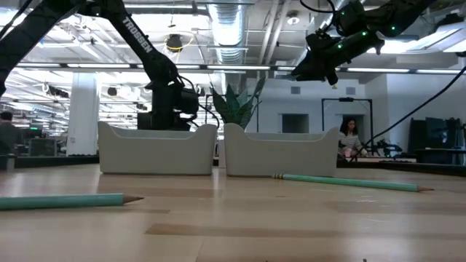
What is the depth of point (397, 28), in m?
0.534
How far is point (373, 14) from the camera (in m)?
0.533
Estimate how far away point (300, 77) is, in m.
0.685
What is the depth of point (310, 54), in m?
0.600
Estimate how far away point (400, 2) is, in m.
0.504
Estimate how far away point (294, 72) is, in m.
0.647
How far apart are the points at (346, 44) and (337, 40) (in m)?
0.031
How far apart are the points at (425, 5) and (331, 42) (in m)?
0.191
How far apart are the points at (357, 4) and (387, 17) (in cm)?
11.2
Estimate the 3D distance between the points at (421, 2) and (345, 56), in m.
0.167
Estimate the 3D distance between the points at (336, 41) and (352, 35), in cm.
3.9
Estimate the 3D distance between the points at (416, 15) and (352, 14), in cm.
13.4
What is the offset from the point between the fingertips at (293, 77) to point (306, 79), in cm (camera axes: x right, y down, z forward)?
3.5, 0.6, 0.1
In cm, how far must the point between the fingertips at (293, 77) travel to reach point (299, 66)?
4.4
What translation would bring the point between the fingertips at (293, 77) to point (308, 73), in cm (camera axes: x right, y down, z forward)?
4.2, -1.1, 0.3
